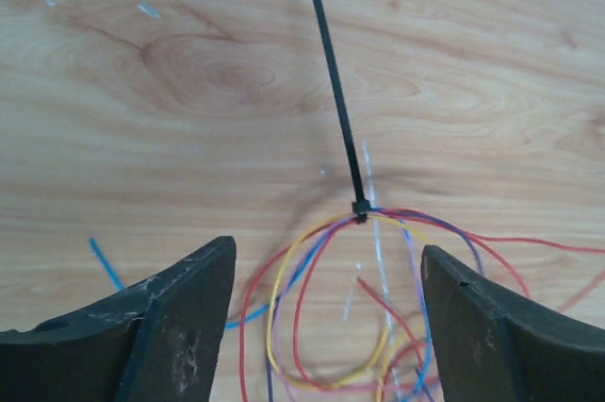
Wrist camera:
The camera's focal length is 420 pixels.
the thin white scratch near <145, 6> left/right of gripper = left
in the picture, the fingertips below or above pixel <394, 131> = below
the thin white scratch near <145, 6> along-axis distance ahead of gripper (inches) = 4
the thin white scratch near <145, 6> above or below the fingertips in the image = above
